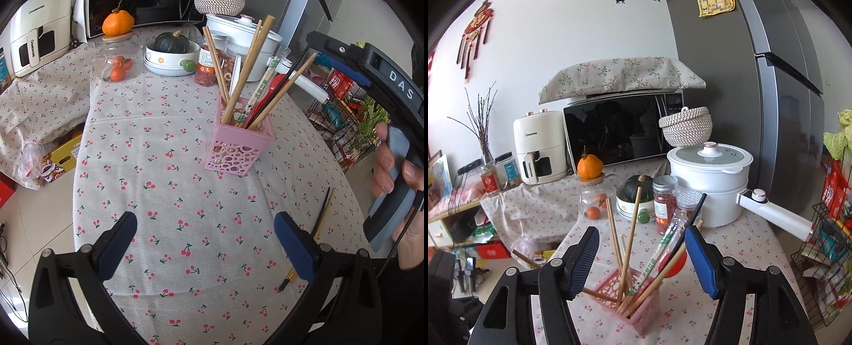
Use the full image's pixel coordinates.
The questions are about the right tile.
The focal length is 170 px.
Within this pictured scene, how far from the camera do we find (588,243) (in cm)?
8.9

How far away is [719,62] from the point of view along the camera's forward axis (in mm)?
538

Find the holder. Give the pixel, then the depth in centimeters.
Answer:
[631, 302], 18.1 centimeters

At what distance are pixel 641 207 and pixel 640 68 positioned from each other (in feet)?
1.525

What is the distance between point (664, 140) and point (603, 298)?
572 millimetres

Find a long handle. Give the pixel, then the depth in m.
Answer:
[780,216], 0.248 m

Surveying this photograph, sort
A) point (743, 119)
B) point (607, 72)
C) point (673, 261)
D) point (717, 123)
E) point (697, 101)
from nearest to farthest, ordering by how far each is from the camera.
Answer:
point (673, 261) < point (607, 72) < point (743, 119) < point (717, 123) < point (697, 101)

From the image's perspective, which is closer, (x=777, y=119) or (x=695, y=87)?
(x=777, y=119)

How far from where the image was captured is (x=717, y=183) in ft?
1.107

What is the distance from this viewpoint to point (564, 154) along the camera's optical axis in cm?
66.1

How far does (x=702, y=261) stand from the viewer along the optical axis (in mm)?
75

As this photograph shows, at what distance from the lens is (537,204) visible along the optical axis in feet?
1.965

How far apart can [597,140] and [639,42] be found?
2.232 feet

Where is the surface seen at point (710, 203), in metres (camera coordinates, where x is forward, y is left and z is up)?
(0.359, -0.163, -0.069)

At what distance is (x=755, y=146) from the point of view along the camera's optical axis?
50.0 cm

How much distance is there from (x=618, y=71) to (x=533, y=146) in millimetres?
422

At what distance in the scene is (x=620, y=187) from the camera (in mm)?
523

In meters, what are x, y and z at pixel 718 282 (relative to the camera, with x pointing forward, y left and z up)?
(0.057, -0.036, -0.049)
